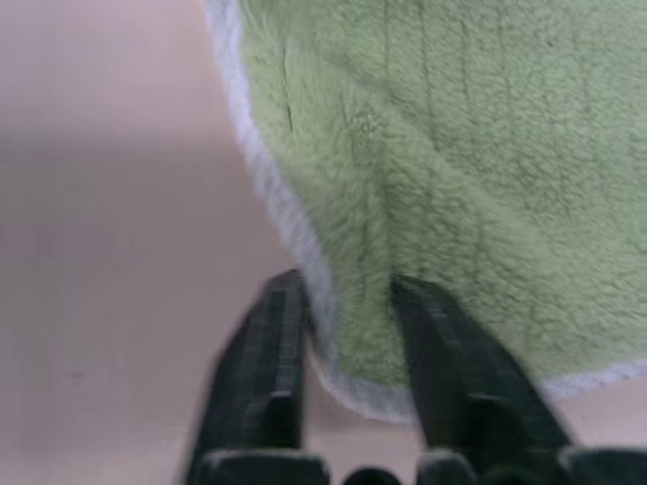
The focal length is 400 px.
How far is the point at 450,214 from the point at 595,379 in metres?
0.056

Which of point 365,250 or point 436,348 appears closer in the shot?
point 436,348

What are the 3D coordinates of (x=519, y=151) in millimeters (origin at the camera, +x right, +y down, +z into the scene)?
(54, -25, 108)

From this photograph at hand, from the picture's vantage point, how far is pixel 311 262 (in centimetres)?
9.3

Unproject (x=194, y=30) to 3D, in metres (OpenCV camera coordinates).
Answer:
(-0.033, -0.057, 0.107)

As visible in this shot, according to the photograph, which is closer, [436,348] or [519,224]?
[436,348]

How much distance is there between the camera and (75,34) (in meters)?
0.104

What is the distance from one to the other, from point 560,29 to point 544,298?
77 mm

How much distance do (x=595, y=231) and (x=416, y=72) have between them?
65 mm

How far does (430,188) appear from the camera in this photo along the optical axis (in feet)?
0.328

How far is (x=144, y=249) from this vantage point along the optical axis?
100 millimetres

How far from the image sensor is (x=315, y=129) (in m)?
0.097

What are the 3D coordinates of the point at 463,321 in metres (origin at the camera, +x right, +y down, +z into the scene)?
(0.028, 0.015, 0.078)

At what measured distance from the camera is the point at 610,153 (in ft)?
0.367

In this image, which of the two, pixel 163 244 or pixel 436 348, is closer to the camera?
pixel 436 348

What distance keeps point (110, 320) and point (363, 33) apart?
9.7cm

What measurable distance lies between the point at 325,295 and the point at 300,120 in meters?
0.042

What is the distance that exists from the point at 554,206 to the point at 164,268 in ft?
0.340

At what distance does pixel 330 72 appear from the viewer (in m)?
0.100

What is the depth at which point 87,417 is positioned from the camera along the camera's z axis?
93 millimetres

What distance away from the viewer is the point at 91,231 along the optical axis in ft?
0.325
